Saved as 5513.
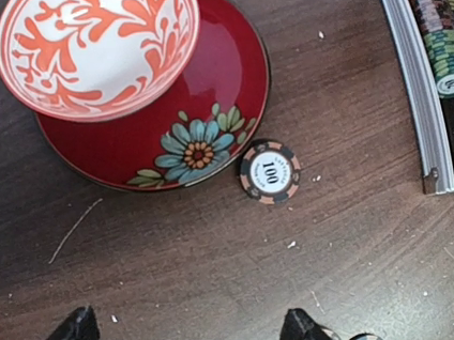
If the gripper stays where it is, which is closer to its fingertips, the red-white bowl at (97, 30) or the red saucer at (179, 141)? the red saucer
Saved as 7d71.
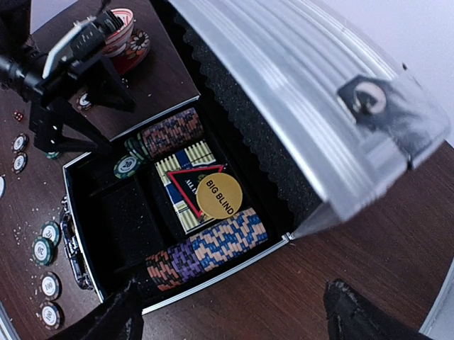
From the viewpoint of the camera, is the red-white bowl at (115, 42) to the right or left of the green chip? right
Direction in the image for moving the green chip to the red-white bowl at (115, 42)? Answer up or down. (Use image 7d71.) up
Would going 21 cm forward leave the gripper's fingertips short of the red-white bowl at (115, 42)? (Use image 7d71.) yes
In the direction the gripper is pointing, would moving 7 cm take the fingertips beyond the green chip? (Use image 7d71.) no
